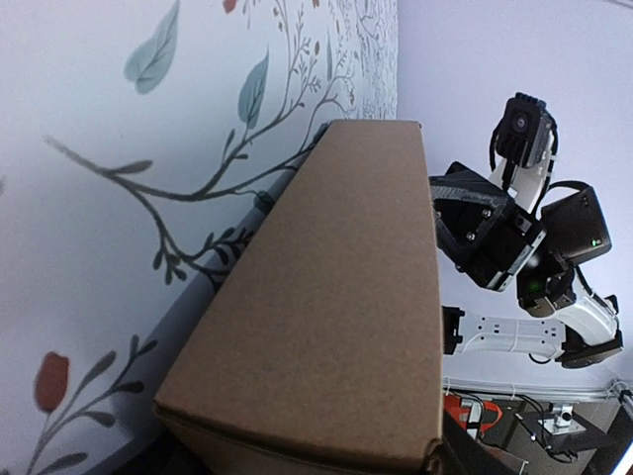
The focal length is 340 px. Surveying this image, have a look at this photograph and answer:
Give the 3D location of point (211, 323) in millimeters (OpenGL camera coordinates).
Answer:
(-22, -19, -68)

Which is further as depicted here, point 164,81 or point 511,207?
point 511,207

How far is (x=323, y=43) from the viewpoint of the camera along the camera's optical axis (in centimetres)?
16.3

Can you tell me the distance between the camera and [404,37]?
657 millimetres

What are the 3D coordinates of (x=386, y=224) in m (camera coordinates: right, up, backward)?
(0.021, 0.002, -0.096)

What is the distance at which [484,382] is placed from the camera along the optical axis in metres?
0.745

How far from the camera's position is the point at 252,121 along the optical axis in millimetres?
103

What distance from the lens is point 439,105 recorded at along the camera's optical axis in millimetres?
664

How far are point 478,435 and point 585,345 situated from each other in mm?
479

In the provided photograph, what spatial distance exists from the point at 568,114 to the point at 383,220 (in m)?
0.774

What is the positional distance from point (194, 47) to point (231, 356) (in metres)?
0.071

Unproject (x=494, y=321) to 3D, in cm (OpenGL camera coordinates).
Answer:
(29.7, -14.6, -48.9)

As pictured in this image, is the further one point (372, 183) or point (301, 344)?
point (372, 183)

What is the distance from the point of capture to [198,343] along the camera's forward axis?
0.206 ft

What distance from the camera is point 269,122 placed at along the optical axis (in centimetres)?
11.6

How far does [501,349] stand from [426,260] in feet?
1.700

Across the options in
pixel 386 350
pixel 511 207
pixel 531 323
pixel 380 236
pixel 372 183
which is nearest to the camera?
pixel 386 350

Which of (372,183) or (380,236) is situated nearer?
(380,236)

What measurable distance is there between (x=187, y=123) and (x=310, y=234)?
0.044 metres

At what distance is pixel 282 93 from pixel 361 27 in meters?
0.188

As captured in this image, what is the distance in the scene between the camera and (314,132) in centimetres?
16.4

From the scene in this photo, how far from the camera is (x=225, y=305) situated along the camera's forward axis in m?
0.072

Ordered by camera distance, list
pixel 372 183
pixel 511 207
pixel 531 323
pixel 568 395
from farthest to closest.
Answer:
1. pixel 568 395
2. pixel 531 323
3. pixel 511 207
4. pixel 372 183
